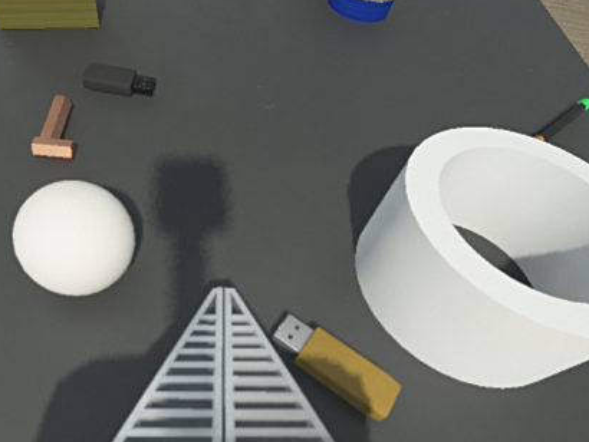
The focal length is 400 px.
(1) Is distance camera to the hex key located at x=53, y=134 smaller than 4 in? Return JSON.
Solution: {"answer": false}
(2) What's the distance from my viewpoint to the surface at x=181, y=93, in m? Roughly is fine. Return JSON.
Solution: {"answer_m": 0.25}
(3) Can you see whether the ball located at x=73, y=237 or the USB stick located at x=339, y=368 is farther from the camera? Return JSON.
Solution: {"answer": "USB stick"}
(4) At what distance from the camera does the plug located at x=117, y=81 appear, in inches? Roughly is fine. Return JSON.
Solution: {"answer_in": 9}
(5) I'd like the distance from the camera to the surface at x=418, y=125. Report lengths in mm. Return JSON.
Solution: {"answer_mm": 286}
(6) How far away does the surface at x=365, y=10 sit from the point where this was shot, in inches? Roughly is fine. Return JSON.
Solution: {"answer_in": 14}
